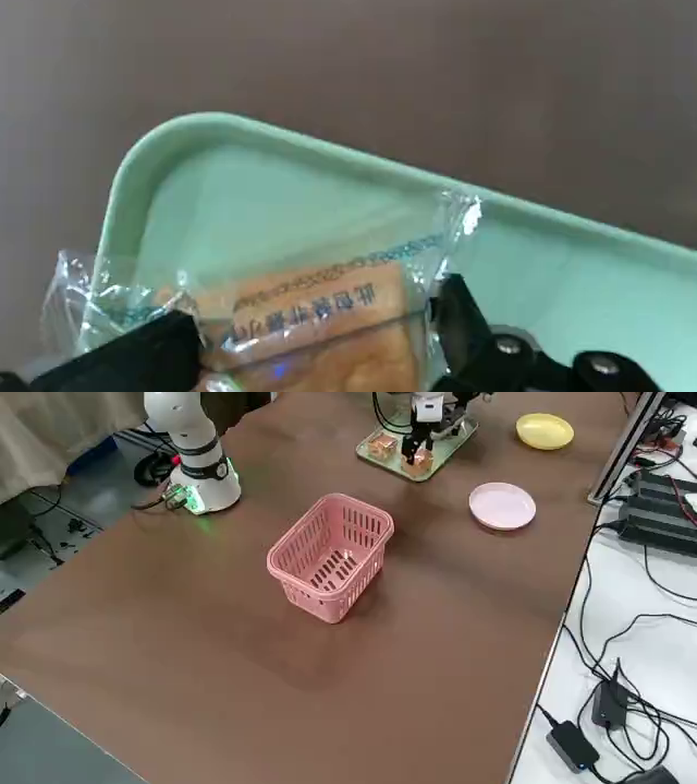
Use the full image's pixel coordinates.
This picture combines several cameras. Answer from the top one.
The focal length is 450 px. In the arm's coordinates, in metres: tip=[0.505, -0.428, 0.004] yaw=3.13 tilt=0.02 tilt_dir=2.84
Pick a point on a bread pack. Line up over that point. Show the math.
Bread pack: pixel (317, 316)
Where the gripper would land: (318, 282)
Offset right in the image ≈ 0.000 m
Offset up in the image ≈ 0.001 m
Image right, in the arm's axes = (cos(yaw), sin(yaw)) = (cos(3.13), sin(3.13)) = (-1.000, 0.012)
Image up, in the arm's axes = (-sin(yaw), cos(yaw)) = (-0.012, -1.000)
Move = offset right · image right + offset up · image up = 0.000 · (-1.000, 0.012) + 0.001 · (-0.012, -1.000) = (0.000, -0.001) m
New position = tip + move = (0.505, -0.428) + (0.000, -0.001) = (0.505, -0.429) m
Distance to move = √(0.000² + (-0.001)²) = 0.001 m
Lined up already (within 0.02 m)? 0.001 < 0.02, so yes
